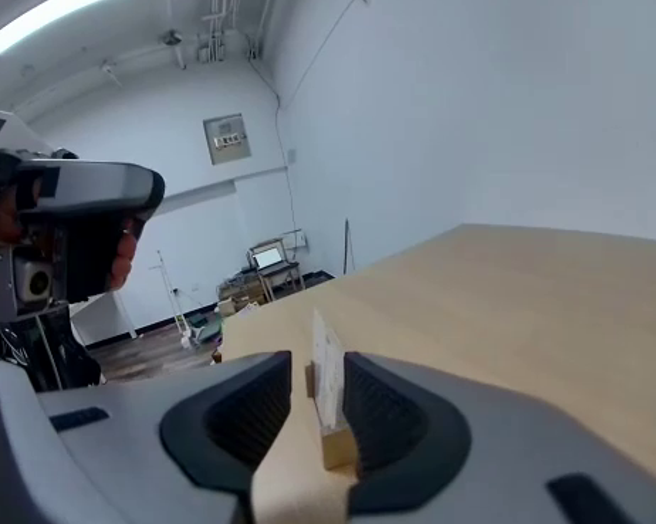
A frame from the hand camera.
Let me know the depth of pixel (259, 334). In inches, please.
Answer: It's about 16.6 in away.
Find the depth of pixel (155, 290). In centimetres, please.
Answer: Estimated at 210.6 cm.
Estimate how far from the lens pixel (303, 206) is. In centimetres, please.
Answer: It's about 246.7 cm away.
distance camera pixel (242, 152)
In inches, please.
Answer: Estimated at 84.1 in.
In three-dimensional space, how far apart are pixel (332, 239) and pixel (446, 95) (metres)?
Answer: Roughly 1.548 m in a straight line.
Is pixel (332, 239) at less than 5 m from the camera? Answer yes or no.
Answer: Yes
